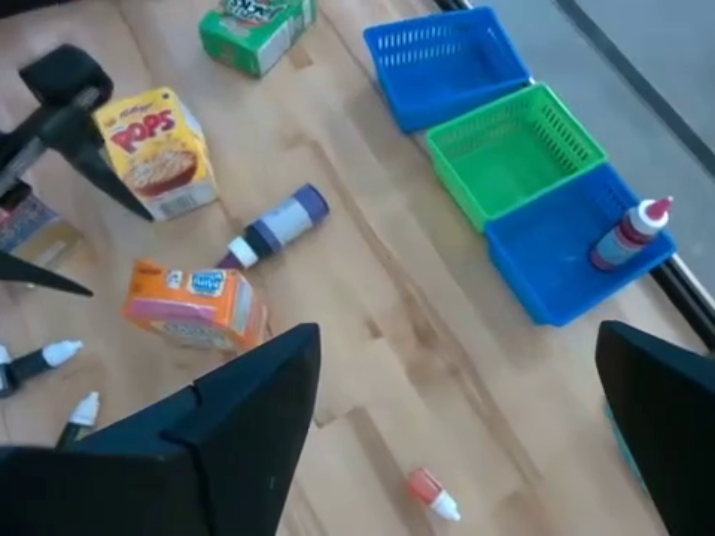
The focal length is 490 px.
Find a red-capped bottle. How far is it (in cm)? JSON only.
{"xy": [644, 221], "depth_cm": 41.0}
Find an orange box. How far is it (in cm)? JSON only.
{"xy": [200, 307], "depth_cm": 31.0}
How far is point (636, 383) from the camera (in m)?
0.091
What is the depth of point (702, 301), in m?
0.473
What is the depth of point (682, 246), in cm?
151.2
